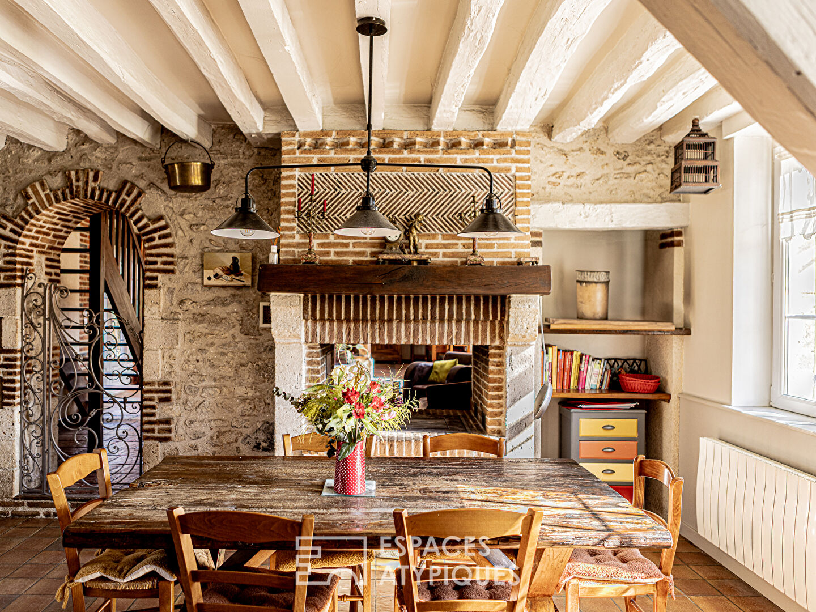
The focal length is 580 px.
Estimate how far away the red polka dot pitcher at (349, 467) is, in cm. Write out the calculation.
Opposite edges: (357, 442), (357, 494)
True size: about 22.1 cm
Apparent size = 494 - 442 = 52 px
Depth = focal length * true size / apparent size = 580 * 22.1 / 52 = 246.5 cm
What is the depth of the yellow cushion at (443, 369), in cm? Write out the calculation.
Opposite edges: (432, 364), (457, 364)
True size: about 29.5 cm
Apparent size = 457 - 432 = 25 px
Depth = focal length * true size / apparent size = 580 * 29.5 / 25 = 684.4 cm
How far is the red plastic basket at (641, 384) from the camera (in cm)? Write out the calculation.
Opposite edges: (619, 382), (660, 383)
True size: about 29.8 cm
Apparent size = sqrt((660 - 619)^2 + (383 - 382)^2) = 41 px
Depth = focal length * true size / apparent size = 580 * 29.8 / 41 = 421.6 cm
